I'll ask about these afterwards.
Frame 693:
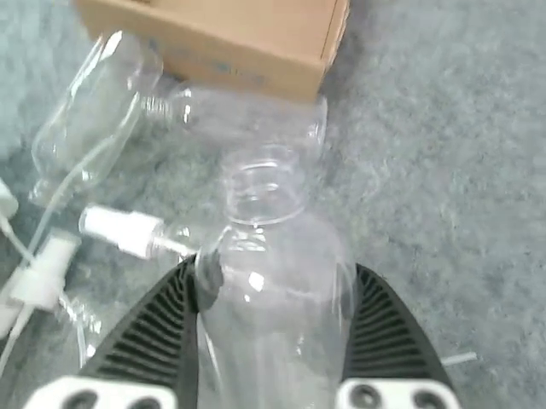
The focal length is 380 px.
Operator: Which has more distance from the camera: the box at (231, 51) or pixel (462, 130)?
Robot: Pixel (462, 130) is further.
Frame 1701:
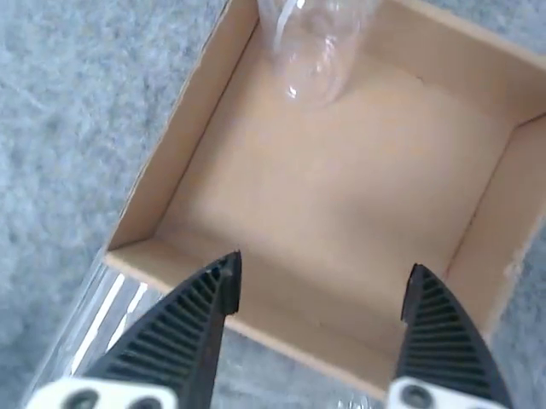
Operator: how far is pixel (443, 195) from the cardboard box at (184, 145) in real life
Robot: Straight line: 145 mm.
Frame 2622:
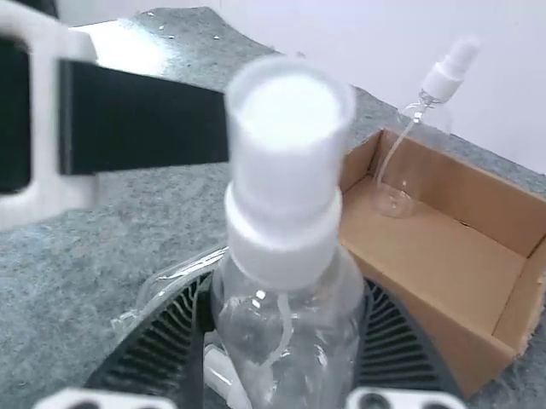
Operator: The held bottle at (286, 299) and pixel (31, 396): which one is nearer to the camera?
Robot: Should be the held bottle at (286, 299).
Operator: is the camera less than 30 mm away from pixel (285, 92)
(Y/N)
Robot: N
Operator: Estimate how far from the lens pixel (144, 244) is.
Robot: It's roughly 276 mm from the lens.
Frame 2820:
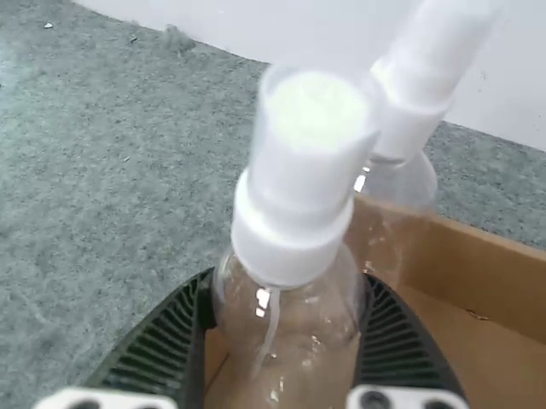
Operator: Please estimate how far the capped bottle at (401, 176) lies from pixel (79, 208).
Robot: 197 mm
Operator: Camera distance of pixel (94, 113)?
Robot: That's 300 mm.
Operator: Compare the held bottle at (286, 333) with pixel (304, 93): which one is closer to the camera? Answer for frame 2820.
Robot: Pixel (304, 93).
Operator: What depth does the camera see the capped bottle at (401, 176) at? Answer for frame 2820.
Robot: Estimated at 121 mm.
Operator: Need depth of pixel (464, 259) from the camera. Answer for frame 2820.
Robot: Roughly 165 mm.
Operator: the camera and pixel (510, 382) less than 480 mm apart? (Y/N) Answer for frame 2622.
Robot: Y
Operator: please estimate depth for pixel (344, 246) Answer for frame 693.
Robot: Approximately 252 mm.
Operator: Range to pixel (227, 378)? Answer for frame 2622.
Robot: Approximately 207 mm.
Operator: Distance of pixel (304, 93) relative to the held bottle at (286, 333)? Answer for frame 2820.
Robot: I'd say 66 mm.
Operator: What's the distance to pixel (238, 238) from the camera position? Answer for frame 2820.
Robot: Approximately 85 mm.
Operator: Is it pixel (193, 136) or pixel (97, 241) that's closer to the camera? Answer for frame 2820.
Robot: Pixel (97, 241) is closer.
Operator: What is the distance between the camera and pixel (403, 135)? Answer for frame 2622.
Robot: Depth: 290 mm.
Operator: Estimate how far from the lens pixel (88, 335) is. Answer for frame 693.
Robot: Close to 223 mm.
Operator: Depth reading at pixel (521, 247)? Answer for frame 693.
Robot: Roughly 259 mm.
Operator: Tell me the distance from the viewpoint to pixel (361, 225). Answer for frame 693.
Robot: I'd say 257 mm.
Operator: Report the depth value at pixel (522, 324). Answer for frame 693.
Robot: About 243 mm.
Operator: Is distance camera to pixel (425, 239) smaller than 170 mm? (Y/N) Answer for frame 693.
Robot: N
